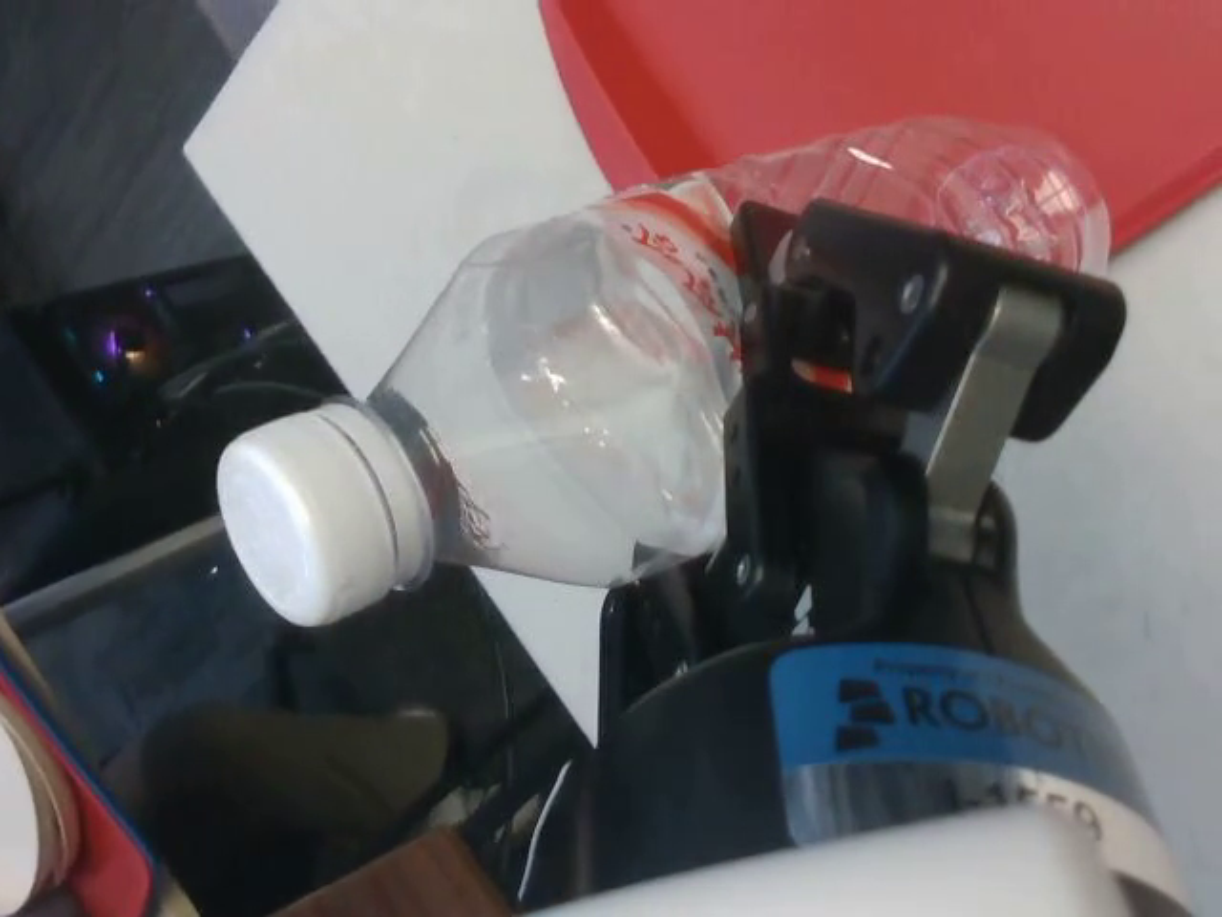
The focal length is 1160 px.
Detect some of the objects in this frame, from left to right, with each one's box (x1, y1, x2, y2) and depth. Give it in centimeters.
1. red tray: [0, 655, 157, 917]; 111.5 cm
2. red tray: [540, 0, 1222, 248]; 51.4 cm

